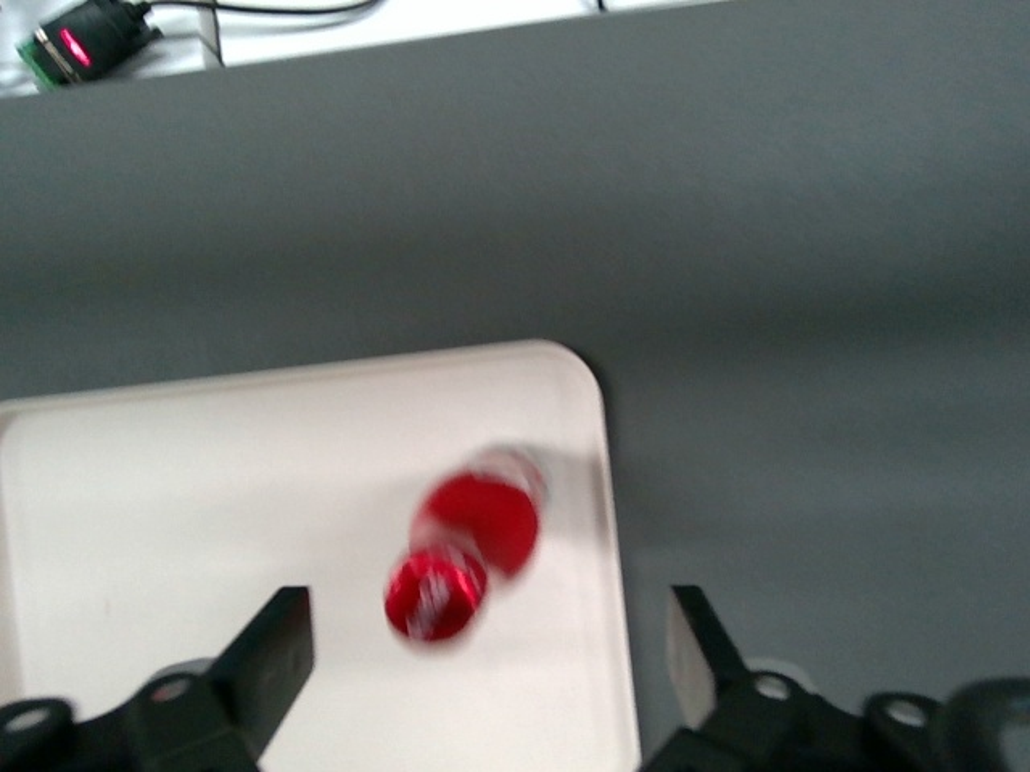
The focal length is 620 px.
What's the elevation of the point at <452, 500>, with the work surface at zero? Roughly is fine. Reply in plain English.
Measured up from the work surface, the point at <452, 500> is at 123 mm.

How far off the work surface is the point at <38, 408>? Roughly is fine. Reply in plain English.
Relative to the work surface, the height of the point at <38, 408> is 0 mm.

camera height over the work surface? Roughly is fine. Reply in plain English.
The camera is 350 mm above the work surface.

